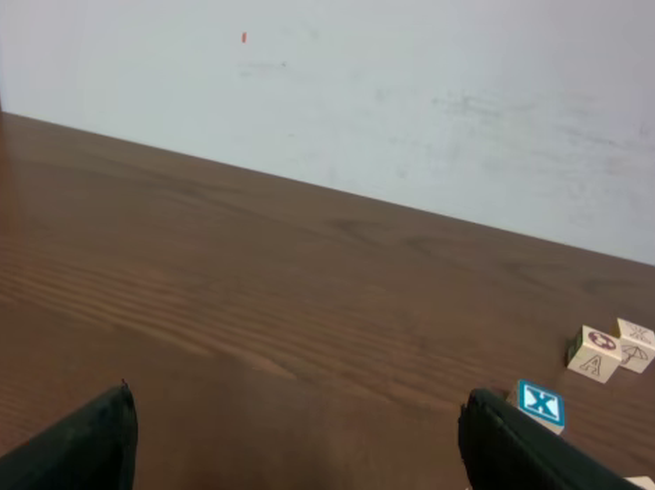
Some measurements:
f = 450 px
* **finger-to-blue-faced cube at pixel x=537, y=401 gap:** 27cm
